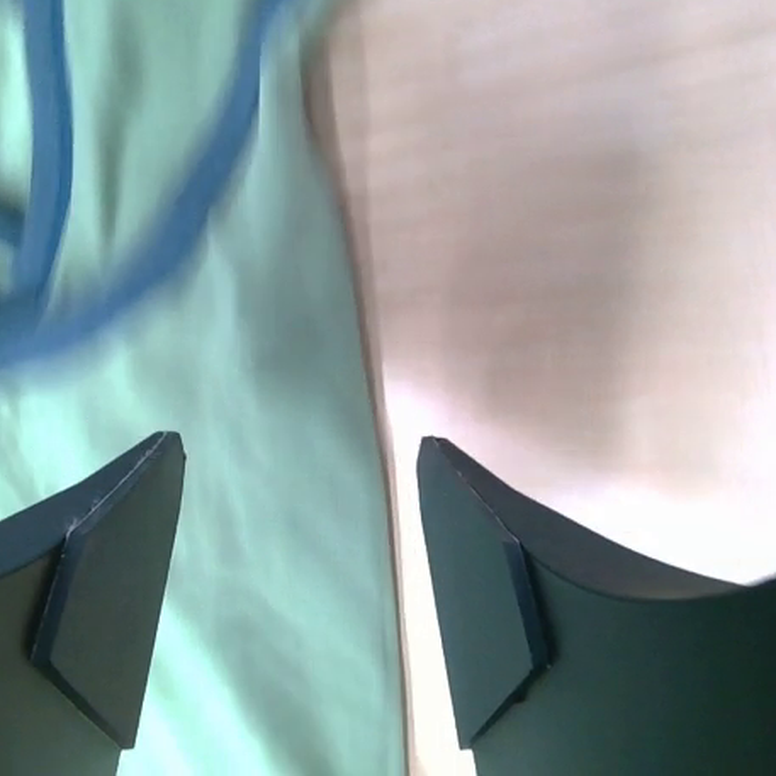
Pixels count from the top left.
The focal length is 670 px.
[request] Would lining up on the cloth at (104, 250) mean heading right?
[A] No [B] Yes
[reply] [A] No
[request] how far do the fingers have to go forward to get to the cloth at (104, 250)
[A] 0.077m [B] 0.045m
[reply] [A] 0.077m
